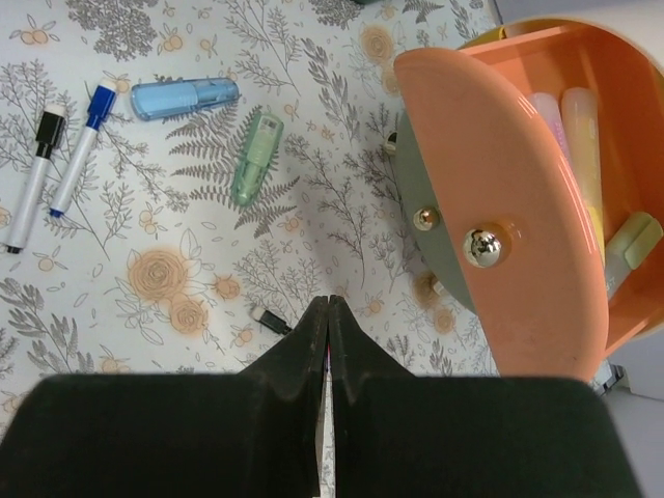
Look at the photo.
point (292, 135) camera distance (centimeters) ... 37.9
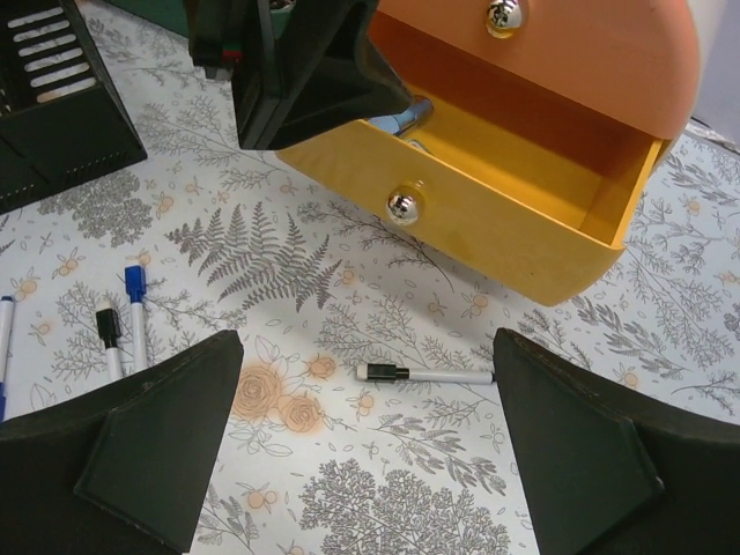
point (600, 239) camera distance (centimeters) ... 24.5
